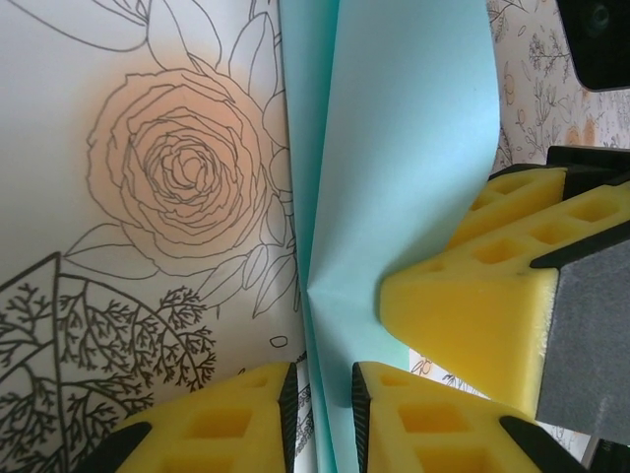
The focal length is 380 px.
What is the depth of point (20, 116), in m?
0.059
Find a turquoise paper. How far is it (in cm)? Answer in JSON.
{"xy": [411, 122], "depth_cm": 8.2}
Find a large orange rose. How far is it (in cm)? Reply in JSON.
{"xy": [180, 143], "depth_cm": 7.6}
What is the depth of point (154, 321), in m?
0.075
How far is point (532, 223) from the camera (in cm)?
9.2
